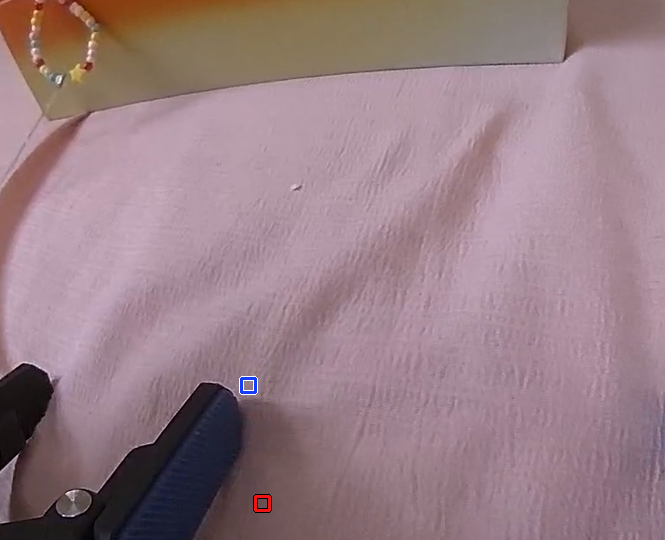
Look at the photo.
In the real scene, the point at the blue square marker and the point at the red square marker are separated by 0.03 m, point to point.
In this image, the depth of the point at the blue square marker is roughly 0.12 m.
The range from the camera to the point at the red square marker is 0.10 m.
